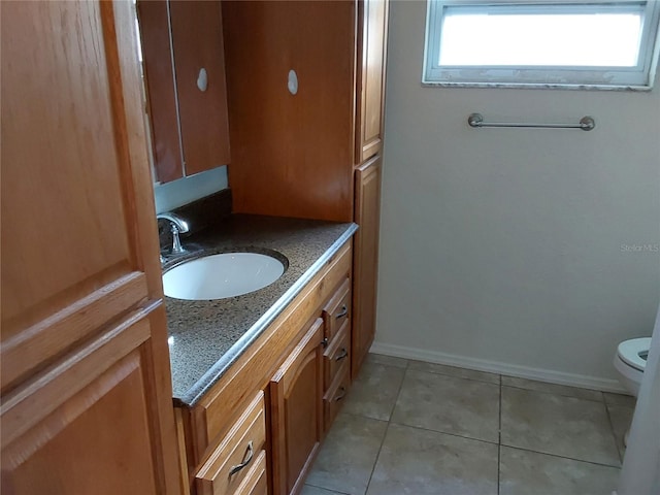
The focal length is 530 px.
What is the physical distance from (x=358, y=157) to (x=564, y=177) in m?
0.91

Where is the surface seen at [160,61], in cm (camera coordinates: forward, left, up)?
(159, 51, 56)

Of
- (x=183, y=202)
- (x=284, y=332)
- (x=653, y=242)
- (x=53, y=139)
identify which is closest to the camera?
(x=53, y=139)

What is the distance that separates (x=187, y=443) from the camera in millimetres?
1009

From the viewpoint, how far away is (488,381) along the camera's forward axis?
2.54 meters

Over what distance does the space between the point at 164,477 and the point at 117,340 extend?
32 cm

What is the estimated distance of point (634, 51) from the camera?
6.91ft

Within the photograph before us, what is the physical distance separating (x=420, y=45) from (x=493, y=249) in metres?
0.95

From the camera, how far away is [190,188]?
6.23 feet

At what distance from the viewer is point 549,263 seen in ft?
7.77

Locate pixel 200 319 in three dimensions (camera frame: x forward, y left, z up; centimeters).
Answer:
(125, 31, -17)

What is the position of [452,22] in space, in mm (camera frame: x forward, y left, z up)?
(2281, -526, 970)

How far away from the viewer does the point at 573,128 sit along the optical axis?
214 cm

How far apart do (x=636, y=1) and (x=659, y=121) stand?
472mm

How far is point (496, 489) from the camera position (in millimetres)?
1899

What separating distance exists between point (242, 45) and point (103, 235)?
140cm

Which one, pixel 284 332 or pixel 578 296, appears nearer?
pixel 284 332

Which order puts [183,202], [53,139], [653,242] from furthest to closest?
[653,242]
[183,202]
[53,139]

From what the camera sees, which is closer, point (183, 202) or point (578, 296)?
point (183, 202)

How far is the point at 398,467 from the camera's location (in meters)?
1.99

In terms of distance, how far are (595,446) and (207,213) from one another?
177cm

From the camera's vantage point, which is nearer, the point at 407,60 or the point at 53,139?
the point at 53,139

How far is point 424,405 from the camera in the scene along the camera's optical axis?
7.72 ft
